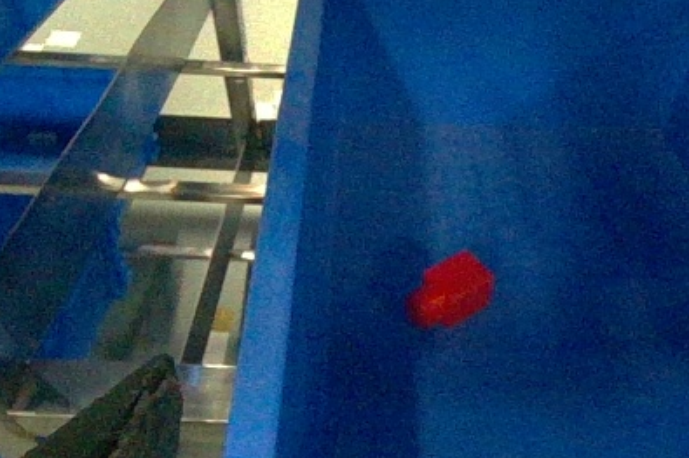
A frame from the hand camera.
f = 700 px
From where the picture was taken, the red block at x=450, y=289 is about 464 millimetres away.
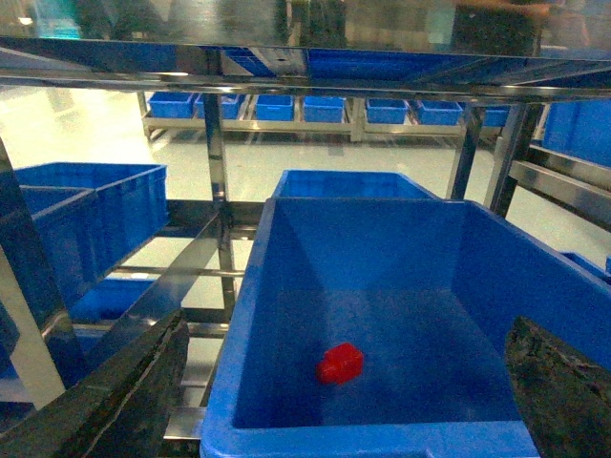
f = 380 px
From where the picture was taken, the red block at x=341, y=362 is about 461 millimetres away.
